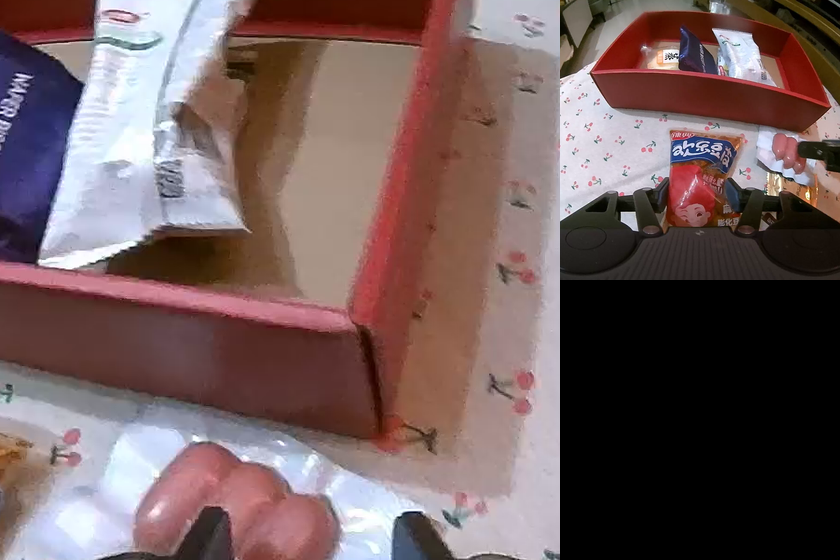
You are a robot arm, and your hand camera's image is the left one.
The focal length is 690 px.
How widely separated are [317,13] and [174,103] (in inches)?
4.33

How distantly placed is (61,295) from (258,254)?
0.090 metres

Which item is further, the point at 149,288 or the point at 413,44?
the point at 413,44

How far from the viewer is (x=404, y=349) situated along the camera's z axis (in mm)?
203

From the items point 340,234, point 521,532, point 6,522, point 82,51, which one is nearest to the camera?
point 521,532

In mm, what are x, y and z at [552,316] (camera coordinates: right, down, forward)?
(89, 10, 215)

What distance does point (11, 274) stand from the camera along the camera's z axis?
17.1 cm

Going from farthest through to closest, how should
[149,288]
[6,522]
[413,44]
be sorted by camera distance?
[413,44]
[6,522]
[149,288]

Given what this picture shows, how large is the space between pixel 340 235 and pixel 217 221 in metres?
0.048

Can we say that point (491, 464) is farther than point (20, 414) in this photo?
No

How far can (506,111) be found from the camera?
0.880ft

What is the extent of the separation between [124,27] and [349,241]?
5.09 inches

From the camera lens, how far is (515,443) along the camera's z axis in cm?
19.5

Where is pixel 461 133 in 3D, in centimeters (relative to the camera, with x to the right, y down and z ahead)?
(7.1, -5.9, 26.5)

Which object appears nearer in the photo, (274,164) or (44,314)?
(44,314)

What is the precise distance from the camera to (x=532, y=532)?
0.179 m

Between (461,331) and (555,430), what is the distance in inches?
1.75

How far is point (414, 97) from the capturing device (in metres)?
0.175

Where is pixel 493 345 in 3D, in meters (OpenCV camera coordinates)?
(0.068, 0.020, 0.214)

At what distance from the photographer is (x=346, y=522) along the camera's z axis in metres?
0.192

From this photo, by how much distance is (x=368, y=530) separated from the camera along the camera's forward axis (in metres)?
0.189

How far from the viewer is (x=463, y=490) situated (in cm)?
19.0

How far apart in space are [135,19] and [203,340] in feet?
0.534
